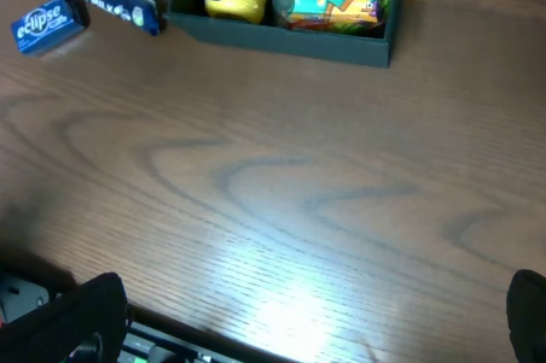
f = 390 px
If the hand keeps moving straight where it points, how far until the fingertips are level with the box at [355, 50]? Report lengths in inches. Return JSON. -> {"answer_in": 11.2}
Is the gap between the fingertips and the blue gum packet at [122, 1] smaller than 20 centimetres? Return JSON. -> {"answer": false}
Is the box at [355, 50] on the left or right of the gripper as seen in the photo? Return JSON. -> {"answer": "right"}
